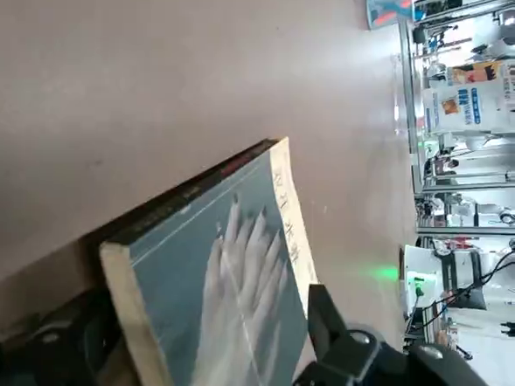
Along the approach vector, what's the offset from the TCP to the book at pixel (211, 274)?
1.0 cm
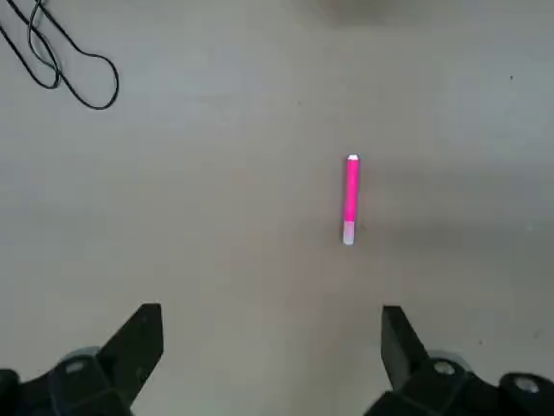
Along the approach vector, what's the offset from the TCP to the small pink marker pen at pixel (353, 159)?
38.7 cm
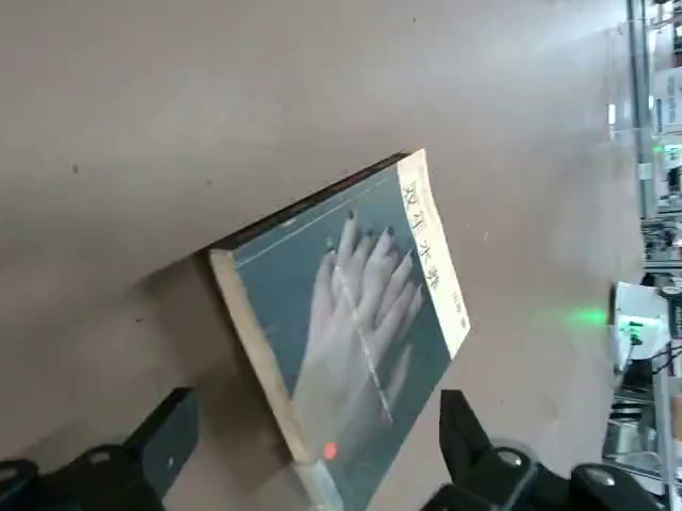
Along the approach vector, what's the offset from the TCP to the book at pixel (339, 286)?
7.3 cm
